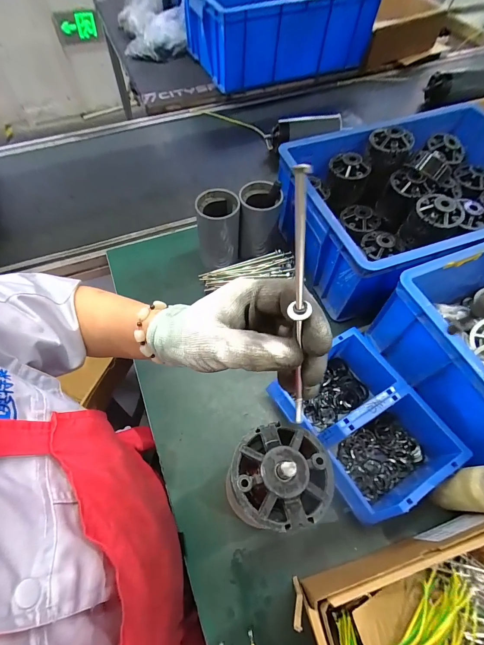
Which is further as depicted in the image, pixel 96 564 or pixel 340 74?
pixel 340 74

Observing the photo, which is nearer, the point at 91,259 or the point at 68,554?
the point at 68,554

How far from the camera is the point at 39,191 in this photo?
2.575 feet

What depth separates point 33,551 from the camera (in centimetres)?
16.4

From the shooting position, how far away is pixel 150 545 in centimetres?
24.8

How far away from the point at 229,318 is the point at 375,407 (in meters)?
0.287

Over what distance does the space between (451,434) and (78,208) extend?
2.894 ft

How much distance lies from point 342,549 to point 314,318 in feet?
1.177

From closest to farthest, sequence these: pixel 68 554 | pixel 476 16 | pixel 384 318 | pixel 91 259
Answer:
1. pixel 68 554
2. pixel 384 318
3. pixel 91 259
4. pixel 476 16

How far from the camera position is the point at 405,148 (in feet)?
1.886

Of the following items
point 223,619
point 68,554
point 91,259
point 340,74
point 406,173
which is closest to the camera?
point 68,554

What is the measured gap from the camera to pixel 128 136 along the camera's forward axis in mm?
924

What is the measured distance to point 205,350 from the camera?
0.657 ft

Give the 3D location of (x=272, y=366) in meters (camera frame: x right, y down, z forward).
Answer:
(0.018, 0.030, 0.191)

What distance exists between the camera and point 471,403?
1.267 feet

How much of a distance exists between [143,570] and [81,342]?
0.224 m

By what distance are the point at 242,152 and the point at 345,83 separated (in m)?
0.509

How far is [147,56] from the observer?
114.9 centimetres

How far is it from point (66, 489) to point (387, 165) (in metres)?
0.670

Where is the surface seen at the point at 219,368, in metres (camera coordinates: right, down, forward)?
(-0.017, 0.034, 0.205)

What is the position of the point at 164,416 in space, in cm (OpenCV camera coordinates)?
(-12.2, 14.9, 44.4)

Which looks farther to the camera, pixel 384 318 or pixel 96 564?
pixel 384 318

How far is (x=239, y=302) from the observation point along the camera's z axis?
0.205 meters
